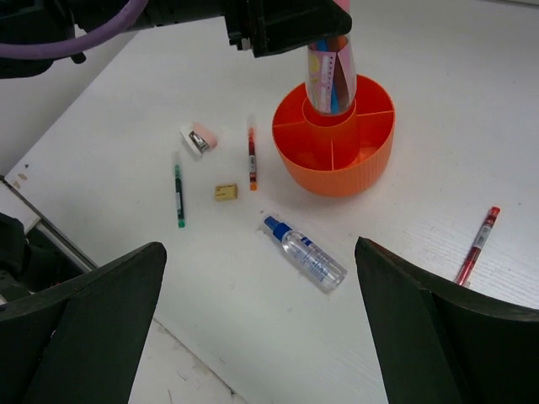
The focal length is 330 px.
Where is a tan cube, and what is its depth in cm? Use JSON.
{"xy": [225, 192], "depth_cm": 50.1}
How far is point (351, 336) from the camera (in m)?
0.382
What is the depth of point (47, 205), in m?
0.602
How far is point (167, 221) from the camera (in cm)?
51.7
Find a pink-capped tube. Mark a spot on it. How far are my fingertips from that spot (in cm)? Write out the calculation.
Where the fingertips would meet: pixel (259, 247), depth ≈ 14.9 cm
Pink-capped tube: pixel (328, 75), depth ≈ 30.2 cm
Ahead = object depth - fingertip depth = 30.2 - 14.9 = 15.3 cm
Right of the fingertips ≈ 5.7 cm
Down from the fingertips ≈ -13.7 cm
Distance = sqrt(ahead^2 + right^2 + down^2) = sqrt(15.3^2 + 5.7^2 + (-13.7)^2) = 21.3 cm
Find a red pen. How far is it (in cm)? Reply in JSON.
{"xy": [253, 153], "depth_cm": 52.1}
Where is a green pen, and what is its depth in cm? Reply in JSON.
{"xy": [178, 193], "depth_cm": 52.8}
